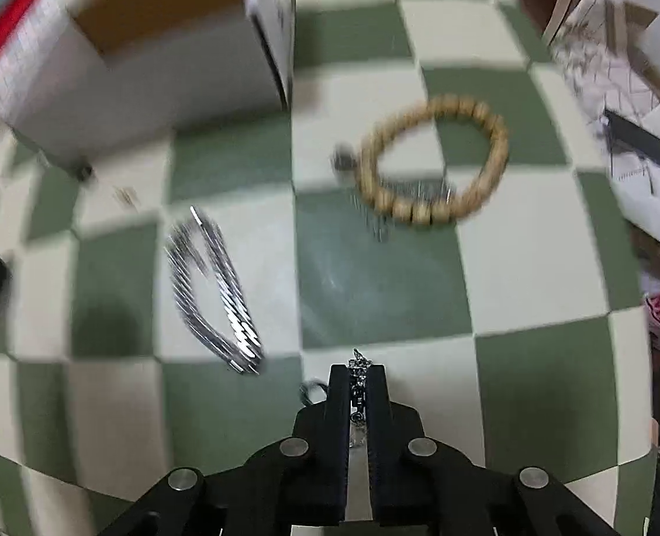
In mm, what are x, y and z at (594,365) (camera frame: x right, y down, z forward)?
(128, 46, 135)

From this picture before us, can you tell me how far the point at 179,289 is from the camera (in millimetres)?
174

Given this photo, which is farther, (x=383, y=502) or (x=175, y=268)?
(x=175, y=268)

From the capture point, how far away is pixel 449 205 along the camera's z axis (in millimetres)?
161

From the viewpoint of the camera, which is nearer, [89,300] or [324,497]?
[324,497]

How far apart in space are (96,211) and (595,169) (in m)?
0.306

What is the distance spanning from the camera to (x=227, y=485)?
0.062 metres

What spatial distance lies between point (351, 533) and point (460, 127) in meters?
0.212

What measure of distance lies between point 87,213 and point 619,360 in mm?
324

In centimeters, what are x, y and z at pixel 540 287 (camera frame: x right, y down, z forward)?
(9.9, 0.8, 14.9)

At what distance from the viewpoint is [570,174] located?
0.529 ft

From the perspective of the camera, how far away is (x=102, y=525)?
146 mm

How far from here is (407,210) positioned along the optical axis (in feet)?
0.532

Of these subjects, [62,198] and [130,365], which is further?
[62,198]

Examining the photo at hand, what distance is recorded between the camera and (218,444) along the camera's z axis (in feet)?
0.498

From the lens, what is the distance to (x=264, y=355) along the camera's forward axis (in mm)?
160

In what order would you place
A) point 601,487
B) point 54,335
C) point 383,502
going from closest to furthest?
point 383,502 < point 601,487 < point 54,335

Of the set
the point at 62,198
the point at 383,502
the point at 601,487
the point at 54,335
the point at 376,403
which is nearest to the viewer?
the point at 383,502

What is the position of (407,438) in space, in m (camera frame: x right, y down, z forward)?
(0.018, 0.040, 0.077)

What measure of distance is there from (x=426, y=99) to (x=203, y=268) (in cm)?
15.1

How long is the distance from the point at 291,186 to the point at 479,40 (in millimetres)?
164

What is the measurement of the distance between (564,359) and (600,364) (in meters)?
0.023

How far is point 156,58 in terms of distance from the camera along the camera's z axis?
143mm
